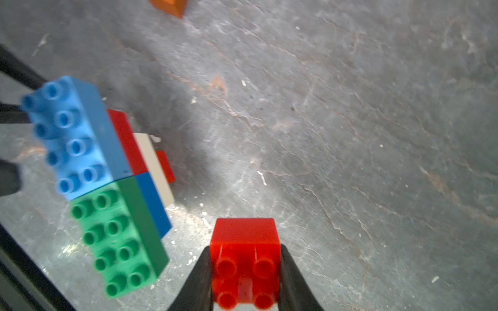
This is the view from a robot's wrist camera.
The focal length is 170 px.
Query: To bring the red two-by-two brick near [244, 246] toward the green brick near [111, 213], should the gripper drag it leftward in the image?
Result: yes
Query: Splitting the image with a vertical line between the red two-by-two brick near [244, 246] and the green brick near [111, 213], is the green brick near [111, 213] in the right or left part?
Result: left
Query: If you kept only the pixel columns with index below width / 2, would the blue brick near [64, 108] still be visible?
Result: yes
